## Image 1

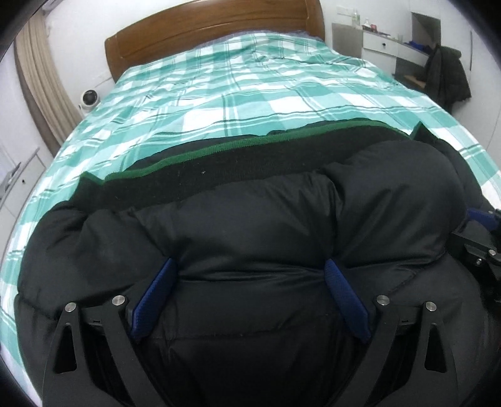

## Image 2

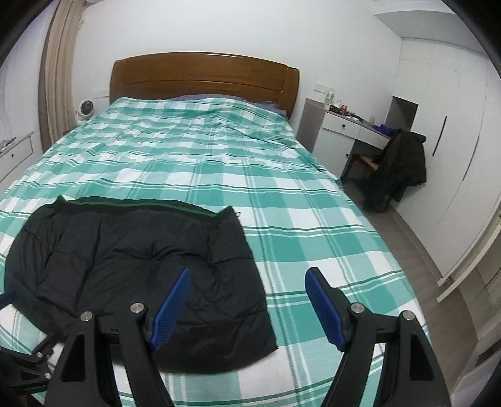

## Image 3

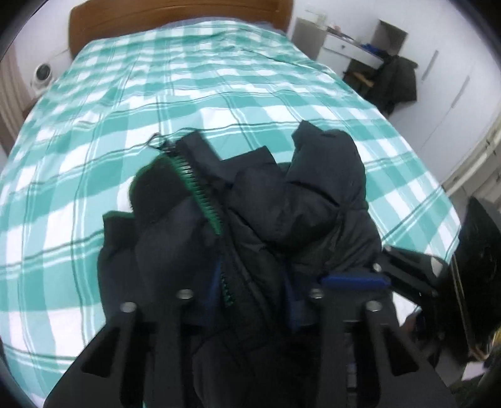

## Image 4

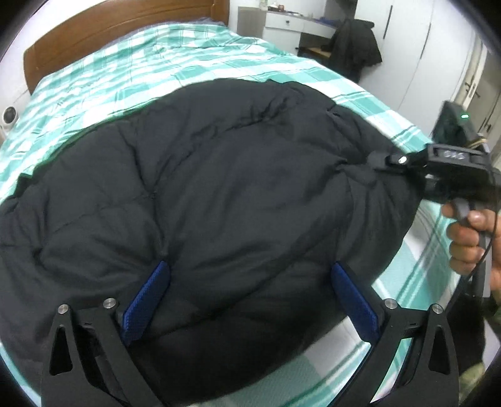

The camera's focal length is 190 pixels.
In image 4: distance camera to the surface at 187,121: 14 centimeters
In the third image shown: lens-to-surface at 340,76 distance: 145 centimeters
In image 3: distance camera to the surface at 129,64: 59 centimeters
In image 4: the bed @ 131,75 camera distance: 50 centimeters
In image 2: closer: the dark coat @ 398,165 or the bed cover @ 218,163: the bed cover
